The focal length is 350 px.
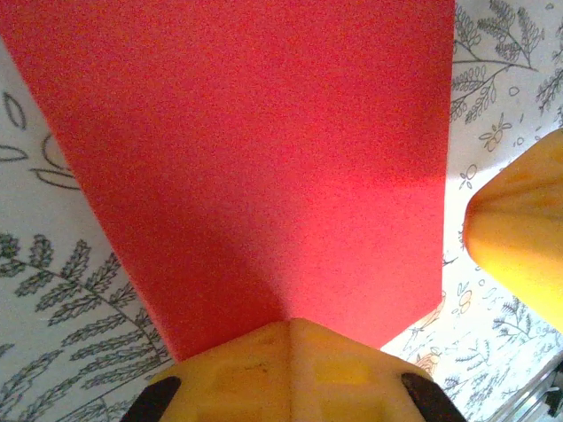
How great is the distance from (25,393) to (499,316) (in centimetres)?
20.8

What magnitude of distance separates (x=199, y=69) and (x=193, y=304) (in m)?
0.05

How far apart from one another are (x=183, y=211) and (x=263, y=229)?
0.02 meters

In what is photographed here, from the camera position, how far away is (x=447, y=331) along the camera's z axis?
0.512 ft

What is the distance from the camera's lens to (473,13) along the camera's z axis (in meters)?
0.09

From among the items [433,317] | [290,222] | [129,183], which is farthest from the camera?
[433,317]

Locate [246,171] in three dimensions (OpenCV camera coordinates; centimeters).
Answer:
(-0.7, -0.8, 7.2)

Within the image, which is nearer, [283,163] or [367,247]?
[283,163]

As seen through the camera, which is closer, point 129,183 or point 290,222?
point 129,183

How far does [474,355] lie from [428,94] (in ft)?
0.52

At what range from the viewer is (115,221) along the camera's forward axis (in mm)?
62

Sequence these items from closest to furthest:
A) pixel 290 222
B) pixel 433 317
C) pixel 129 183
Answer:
pixel 129 183 < pixel 290 222 < pixel 433 317

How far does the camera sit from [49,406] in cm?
6.8

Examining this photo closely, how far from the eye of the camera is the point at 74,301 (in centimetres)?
6.4

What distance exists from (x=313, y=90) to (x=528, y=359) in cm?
28.1

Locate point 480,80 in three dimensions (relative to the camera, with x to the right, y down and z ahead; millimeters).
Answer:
(62, -41, 106)

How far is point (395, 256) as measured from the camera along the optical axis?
11.3 centimetres

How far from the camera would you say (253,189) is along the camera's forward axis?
2.94 inches

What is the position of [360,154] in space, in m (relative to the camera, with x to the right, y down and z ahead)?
(0.020, -0.014, 0.089)

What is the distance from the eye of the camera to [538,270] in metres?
0.07

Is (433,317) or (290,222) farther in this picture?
(433,317)

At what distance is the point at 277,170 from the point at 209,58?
27 millimetres

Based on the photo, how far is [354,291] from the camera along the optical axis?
10.6 centimetres
